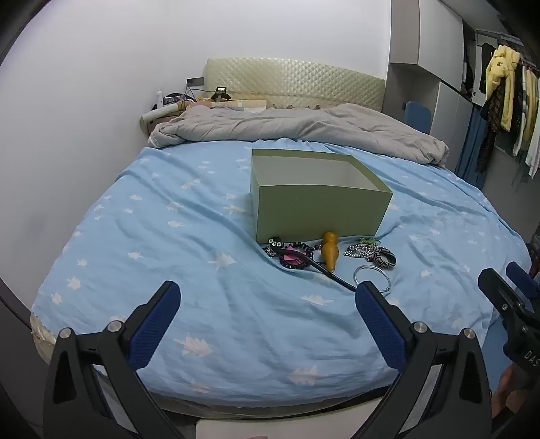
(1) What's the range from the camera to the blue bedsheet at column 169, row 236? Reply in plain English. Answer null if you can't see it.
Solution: Seen from the camera, the blue bedsheet at column 169, row 236 lies at a depth of 34.3 centimetres.
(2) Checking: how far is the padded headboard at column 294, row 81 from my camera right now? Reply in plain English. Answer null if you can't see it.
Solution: The padded headboard at column 294, row 81 appears at a camera distance of 153.6 centimetres.
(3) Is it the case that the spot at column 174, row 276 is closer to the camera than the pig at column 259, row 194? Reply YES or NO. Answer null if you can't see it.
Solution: null
